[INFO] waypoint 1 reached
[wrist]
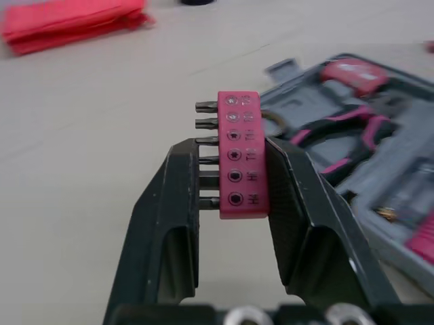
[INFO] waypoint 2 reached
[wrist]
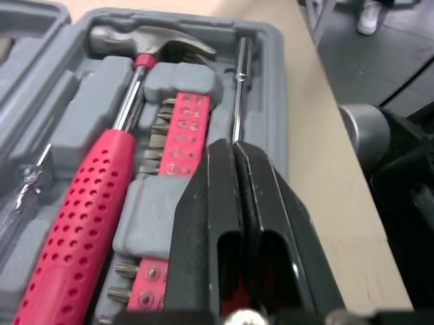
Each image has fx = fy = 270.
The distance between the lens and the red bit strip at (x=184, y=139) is 11.8 centimetres.
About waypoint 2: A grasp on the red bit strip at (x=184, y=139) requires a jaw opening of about 1.8 centimetres.
